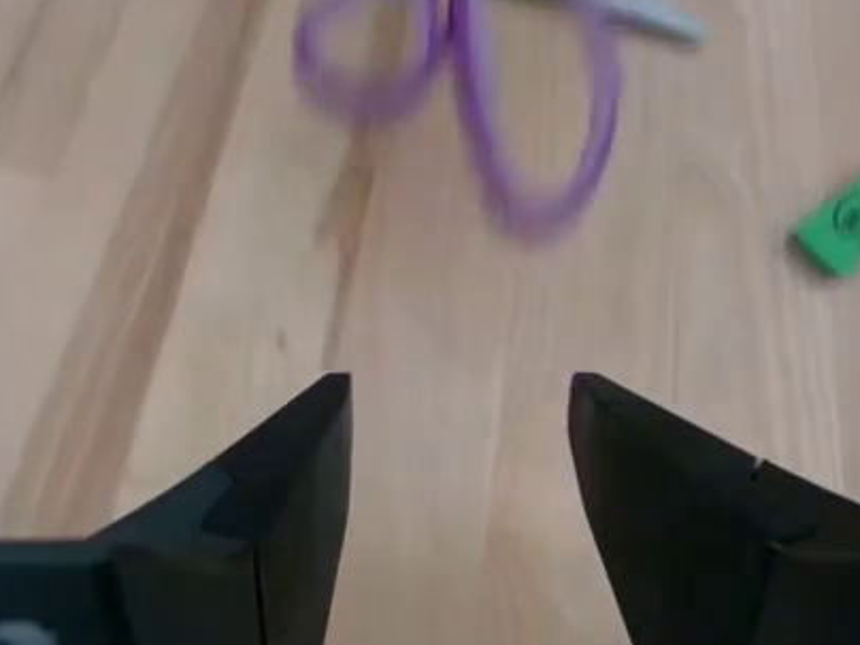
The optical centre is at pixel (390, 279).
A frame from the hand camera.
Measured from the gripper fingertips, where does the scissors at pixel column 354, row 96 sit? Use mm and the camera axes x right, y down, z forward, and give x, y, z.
(-22, -77, 111)

